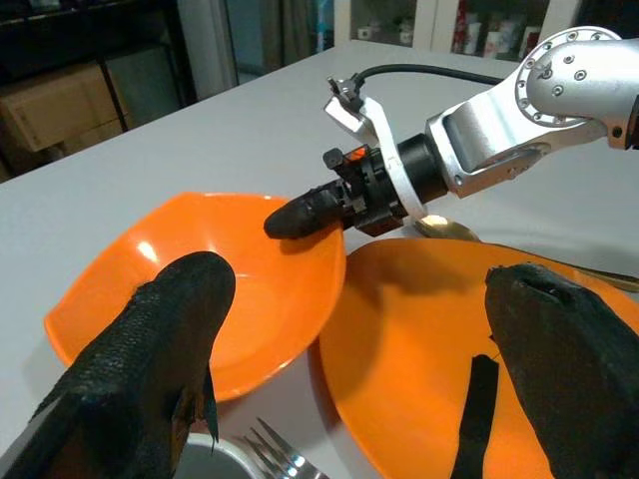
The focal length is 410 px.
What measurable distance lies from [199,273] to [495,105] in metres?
0.220

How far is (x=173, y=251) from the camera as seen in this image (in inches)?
12.96

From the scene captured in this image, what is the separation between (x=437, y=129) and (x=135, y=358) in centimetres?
23.8

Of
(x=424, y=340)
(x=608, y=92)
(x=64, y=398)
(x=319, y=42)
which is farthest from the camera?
(x=319, y=42)

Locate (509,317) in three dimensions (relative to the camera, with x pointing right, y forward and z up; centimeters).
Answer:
(4.3, 9.2, -1.8)

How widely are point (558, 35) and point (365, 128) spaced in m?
0.121

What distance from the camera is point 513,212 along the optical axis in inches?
16.47

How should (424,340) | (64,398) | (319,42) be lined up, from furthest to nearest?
(319,42), (424,340), (64,398)

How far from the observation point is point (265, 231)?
0.309 m

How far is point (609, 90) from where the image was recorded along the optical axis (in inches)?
8.19

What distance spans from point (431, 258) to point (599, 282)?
0.125 metres

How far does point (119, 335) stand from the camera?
0.208ft

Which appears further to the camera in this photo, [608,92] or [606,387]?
[608,92]

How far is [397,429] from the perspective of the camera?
0.786 feet

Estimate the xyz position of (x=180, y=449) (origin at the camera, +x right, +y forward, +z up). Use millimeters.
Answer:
(-26, 73, -38)

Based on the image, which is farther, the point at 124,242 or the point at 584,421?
the point at 124,242

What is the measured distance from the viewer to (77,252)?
0.380m

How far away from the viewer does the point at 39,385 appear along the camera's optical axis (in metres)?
0.274

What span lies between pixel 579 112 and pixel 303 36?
1.448 metres

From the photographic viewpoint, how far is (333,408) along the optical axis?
256 mm

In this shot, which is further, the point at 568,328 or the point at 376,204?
the point at 376,204

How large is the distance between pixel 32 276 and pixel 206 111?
381mm

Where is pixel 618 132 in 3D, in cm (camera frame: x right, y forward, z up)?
(16.0, 21.8, 5.8)
